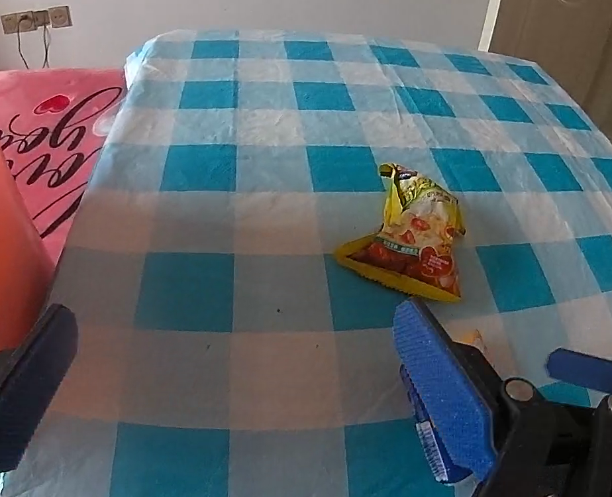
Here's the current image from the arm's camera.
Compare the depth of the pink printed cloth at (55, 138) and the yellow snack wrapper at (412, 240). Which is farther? the pink printed cloth
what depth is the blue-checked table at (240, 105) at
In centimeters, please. 36 cm
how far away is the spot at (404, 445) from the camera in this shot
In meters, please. 0.19 m
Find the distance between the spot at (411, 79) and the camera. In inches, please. 17 in
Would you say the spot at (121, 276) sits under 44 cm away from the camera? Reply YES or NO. YES
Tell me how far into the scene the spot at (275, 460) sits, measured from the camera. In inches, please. 7 in
